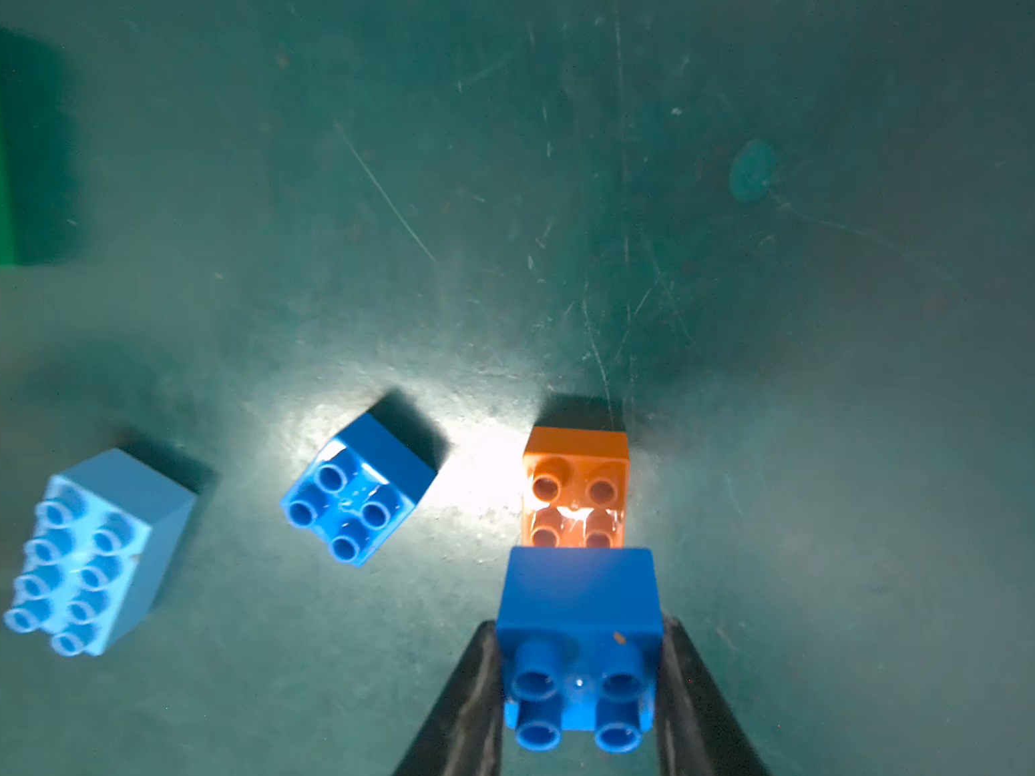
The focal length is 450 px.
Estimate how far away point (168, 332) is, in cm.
15.2
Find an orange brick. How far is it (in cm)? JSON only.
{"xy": [577, 462], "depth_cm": 12.9}
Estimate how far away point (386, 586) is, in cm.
17.6
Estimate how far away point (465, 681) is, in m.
0.079
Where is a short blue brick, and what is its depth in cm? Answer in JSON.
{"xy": [581, 618], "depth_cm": 8.5}
